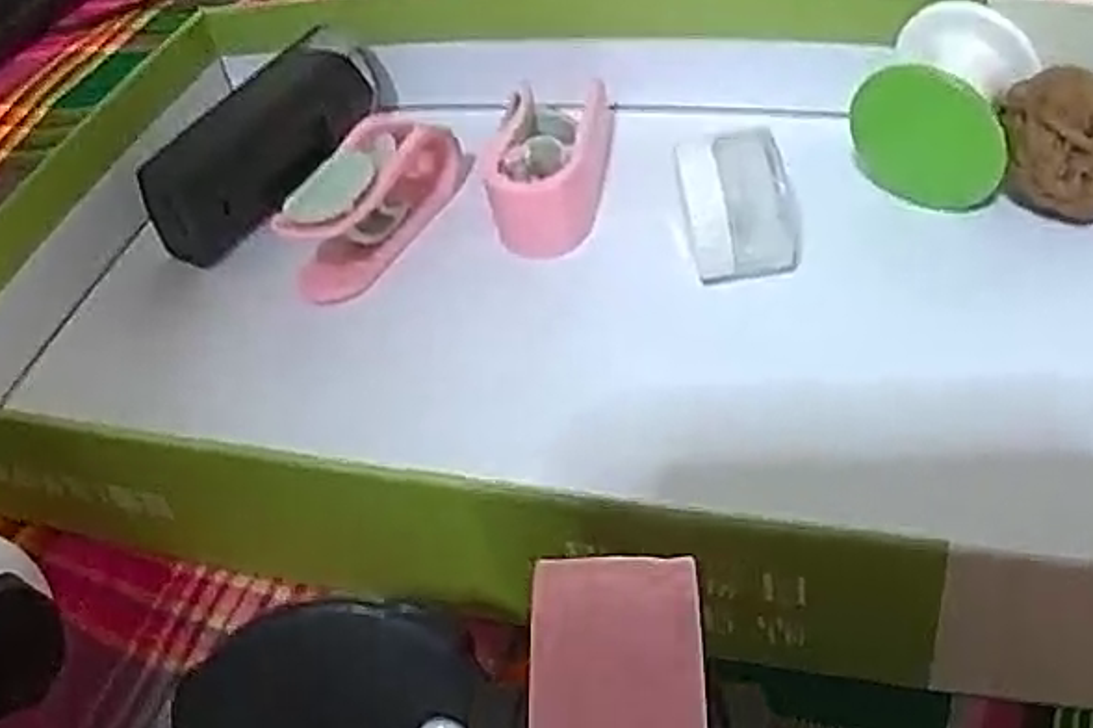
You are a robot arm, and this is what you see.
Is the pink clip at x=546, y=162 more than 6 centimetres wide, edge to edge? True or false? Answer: False.
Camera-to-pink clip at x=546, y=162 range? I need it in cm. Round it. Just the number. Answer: 24
